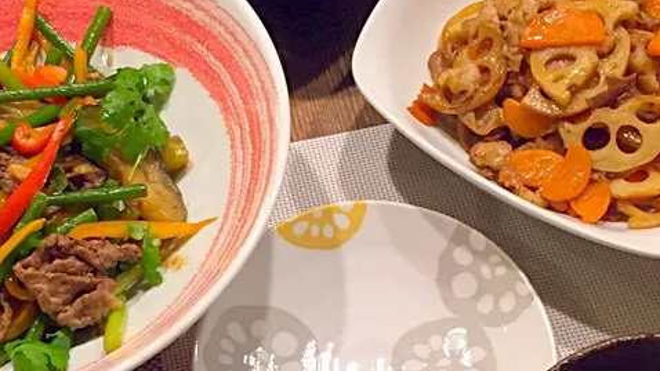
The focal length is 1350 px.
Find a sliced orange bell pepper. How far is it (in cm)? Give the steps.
Position in the image: (153, 228)
Edges: (71, 232), (216, 218)
Apparent size = √((216 − 71)² + (232 − 218)²) = 146 px
Actual size ≈ 5.7 cm
Distance = focal length × actual size ÷ apparent size = 1350 × 5.7 ÷ 146 = 52.7 cm
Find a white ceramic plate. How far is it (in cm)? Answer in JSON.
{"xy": [370, 364], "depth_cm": 53.7}
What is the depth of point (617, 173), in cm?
55.6
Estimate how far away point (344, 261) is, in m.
0.561
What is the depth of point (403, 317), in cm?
54.7
